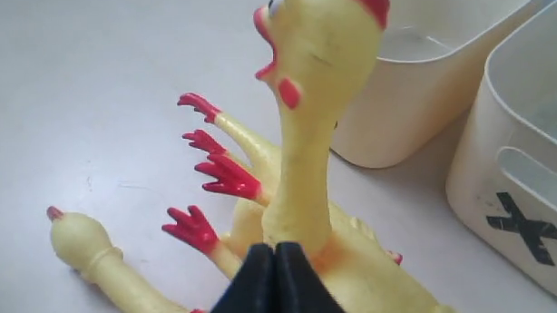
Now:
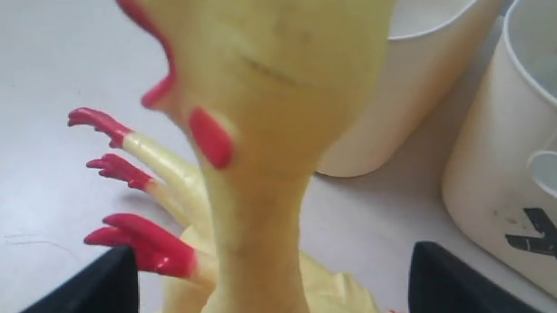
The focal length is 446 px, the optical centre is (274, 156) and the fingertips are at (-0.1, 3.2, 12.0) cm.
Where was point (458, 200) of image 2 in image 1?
[454, 190]
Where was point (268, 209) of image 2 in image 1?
[312, 134]
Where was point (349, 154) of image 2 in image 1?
[372, 148]
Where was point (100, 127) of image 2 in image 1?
[200, 107]
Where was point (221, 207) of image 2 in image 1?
[289, 132]
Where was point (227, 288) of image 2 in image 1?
[285, 186]
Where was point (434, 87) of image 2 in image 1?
[443, 106]
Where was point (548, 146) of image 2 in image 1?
[508, 143]
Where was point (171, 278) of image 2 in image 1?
[242, 202]
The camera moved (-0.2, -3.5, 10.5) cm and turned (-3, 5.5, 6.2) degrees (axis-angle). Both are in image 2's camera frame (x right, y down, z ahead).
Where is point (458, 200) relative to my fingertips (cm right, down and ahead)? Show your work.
Same point in image 1: (454, 190)
Lens distortion: small
Without the rotation = (454, 190) rotated by (3, -5.5, -6.2) degrees = (407, 149)
Shift in x = 407 - 458 = -51 px
Pixels from centre = 407 - 274 = 133 px
Depth = (focal length * move right - pixels from centre * move ahead) / shift = (446 * (-0.2) - 133 * 10.5) / (-51) = (-89.2 - 1396.5) / (-51) = -1485.7 / (-51) = 29.1 cm
Right of the camera = (x - centre x) * depth / focal length = (458 - 274) * 29.1 / 446 = 12.0 cm
Down from the camera = (y - centre y) * depth / focal length = (200 - 156) * 29.1 / 446 = 2.9 cm
From the fingertips = (right, down, depth) - fingertips = (12.0, 2.9, 29.1) - (-0.1, 3.2, 12.0) = (12.1, -0.3, 17.1) cm
Between the fingers? no
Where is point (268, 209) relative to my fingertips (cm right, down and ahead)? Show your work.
Same point in image 1: (312, 134)
Lens distortion: small
Without the rotation = (312, 134) rotated by (3, -5.5, -6.2) degrees = (265, 109)
Shift in y = 109 - 209 = -100 px
Pixels from centre = 109 - 156 = -47 px
Depth = (focal length * move down - pixels from centre * move ahead) / shift = (446 * (-3.5) - (-47) * 10.5) / (-100) = (-1561 - (-493.5)) / (-100) = -1067.5 / (-100) = 10.7 cm
Right of the camera = (x - centre x) * depth / focal length = (268 - 274) * 10.7 / 446 = -0.1 cm
Down from the camera = (y - centre y) * depth / focal length = (209 - 156) * 10.7 / 446 = 1.3 cm
From the fingertips = (right, down, depth) - fingertips = (-0.1, 1.3, 10.7) - (-0.1, 3.2, 12.0) = (0.0, -1.9, -1.3) cm
Between the fingers? no
